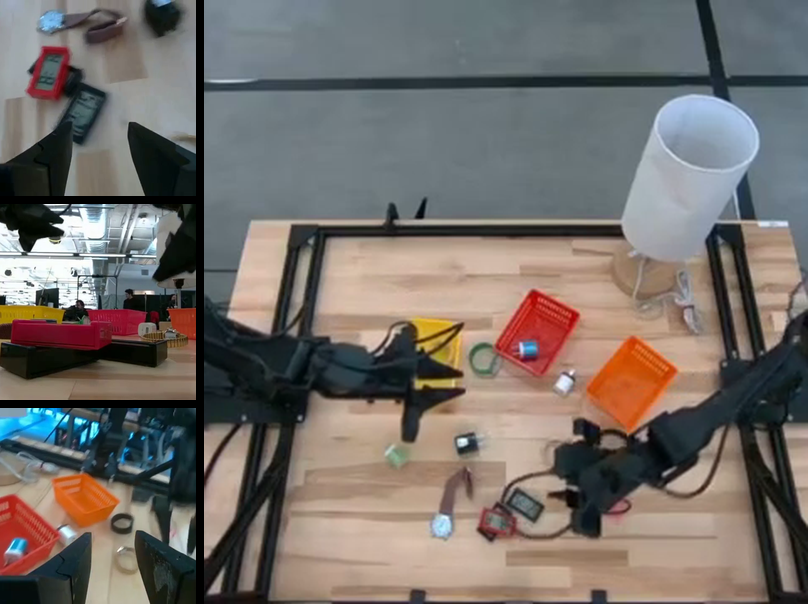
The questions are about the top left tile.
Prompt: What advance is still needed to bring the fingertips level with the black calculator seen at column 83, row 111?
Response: I'd say 0.073 m.

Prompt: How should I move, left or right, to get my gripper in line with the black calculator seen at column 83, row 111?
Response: Easy: left.

